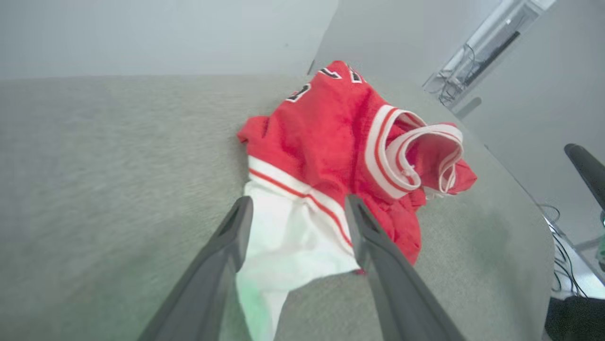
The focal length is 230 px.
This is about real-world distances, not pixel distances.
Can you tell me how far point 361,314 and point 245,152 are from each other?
171mm

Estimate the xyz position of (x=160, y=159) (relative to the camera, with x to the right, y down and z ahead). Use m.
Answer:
(-0.117, -0.002, 0.192)

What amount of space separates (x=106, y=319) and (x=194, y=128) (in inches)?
6.31

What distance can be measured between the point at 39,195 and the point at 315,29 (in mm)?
539

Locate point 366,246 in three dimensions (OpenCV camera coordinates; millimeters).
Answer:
(22, 29, 78)

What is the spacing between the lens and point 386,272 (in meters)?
0.069

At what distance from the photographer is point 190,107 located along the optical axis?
244mm

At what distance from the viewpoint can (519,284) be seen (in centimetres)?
28.4

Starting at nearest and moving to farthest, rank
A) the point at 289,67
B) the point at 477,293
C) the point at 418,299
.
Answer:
1. the point at 418,299
2. the point at 477,293
3. the point at 289,67

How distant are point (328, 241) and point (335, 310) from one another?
0.049 m

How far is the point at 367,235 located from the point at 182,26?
42.2cm

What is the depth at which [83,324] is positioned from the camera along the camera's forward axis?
116mm

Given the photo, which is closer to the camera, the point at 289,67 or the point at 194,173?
the point at 194,173

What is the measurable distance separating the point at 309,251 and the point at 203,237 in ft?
0.254

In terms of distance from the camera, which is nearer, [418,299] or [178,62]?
[418,299]

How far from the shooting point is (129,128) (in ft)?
0.662

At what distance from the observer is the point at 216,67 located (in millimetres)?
450

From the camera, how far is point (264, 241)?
0.169m

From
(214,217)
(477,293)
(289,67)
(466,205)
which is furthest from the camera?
(289,67)

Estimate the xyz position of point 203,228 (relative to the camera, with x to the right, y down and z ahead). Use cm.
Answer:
(-7.1, 4.8, 16.8)

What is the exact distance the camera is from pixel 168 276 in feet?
0.468

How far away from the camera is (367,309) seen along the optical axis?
0.180 m
